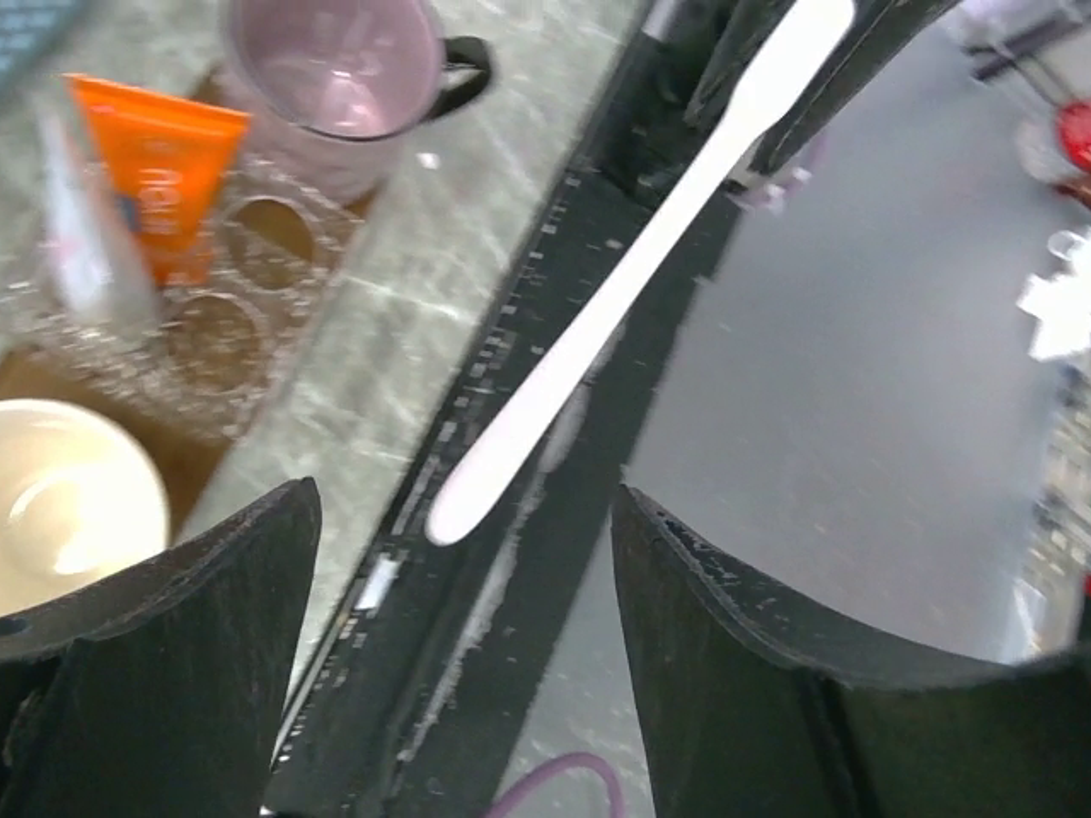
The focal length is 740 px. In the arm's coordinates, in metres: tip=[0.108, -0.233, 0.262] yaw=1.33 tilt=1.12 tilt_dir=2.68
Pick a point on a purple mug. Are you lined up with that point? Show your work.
Purple mug: at (338, 63)
Where the gripper would land if it went straight down: (282, 527)
Offset right in the image ≈ 0.006 m
Offset up in the image ≈ 0.233 m
Image right, in the arm's axes = (cos(yaw), sin(yaw)) = (cos(1.33), sin(1.33)) = (0.238, 0.971)
Image up, in the arm's axes = (-sin(yaw), cos(yaw)) = (-0.971, 0.238)
Move = offset right * image right + offset up * image up = 0.006 * (0.238, 0.971) + 0.233 * (-0.971, 0.238) = (-0.225, 0.061) m
New position = tip + move = (0.108, -0.233) + (-0.225, 0.061) = (-0.117, -0.172) m
Length of the move = sqrt((-0.225)^2 + 0.061^2) = 0.233 m
Lined up (within 0.02 m)? 0.233 >= 0.02, so no
